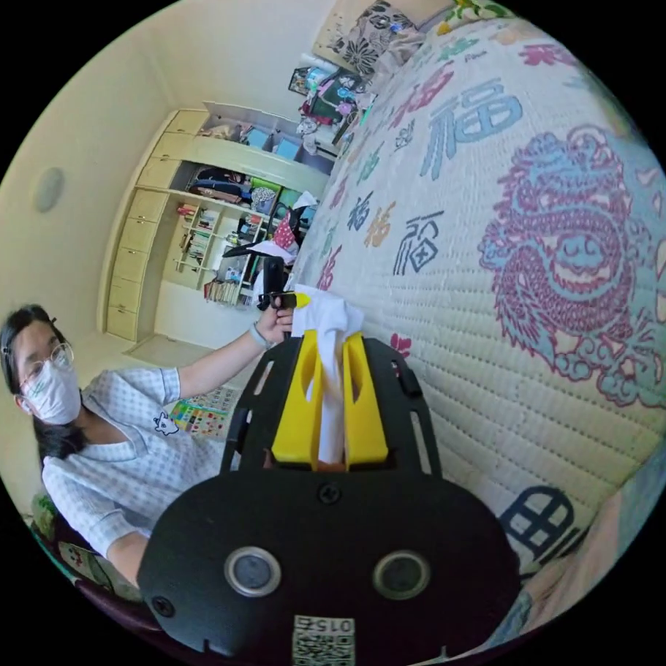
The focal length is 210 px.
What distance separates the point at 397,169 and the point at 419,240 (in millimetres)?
158

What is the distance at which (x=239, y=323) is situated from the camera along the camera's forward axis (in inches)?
110.93

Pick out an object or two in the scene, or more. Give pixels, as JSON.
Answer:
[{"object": "bedspread", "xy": [537, 272]}, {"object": "t-shirt", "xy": [328, 323]}]

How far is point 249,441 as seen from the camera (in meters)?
0.06

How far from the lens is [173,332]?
258.3cm

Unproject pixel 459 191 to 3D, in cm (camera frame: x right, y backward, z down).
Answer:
(10.1, -12.3, -11.3)

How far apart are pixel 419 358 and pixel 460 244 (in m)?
0.09

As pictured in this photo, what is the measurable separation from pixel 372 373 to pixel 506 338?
0.07 metres

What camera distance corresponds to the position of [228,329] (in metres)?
2.80

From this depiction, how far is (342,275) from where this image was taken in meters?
0.31

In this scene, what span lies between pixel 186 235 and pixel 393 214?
3.10 m

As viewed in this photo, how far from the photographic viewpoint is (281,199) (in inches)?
82.75

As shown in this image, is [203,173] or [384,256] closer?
[384,256]

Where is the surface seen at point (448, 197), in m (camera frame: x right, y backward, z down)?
(0.096, -0.134, -0.114)

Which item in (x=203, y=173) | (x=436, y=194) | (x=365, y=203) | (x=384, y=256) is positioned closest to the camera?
(x=436, y=194)

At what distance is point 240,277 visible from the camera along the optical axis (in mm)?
2366

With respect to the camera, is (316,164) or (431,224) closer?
(431,224)

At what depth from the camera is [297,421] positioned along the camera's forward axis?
0.225 ft
